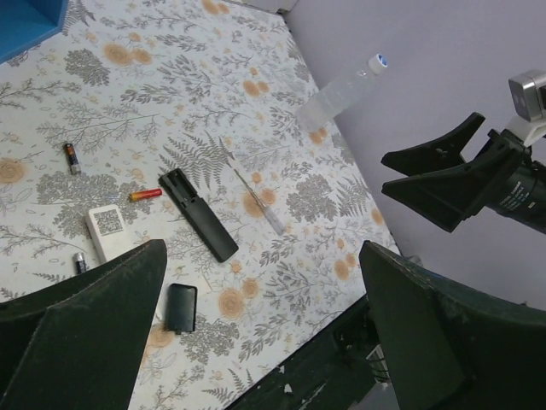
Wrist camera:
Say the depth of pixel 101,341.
In camera coordinates, pixel 101,341 has a depth of 9.2 cm.
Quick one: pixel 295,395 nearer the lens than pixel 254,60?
Yep
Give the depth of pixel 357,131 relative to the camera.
From the look of it, pixel 357,131 is 86.3 cm from the camera.
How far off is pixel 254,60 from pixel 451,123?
As the crow flies, pixel 451,123 to pixel 254,60 is 44.8 cm.
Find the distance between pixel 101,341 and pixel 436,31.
The segment joining pixel 101,341 and pixel 436,31 has a length of 83.5 cm.
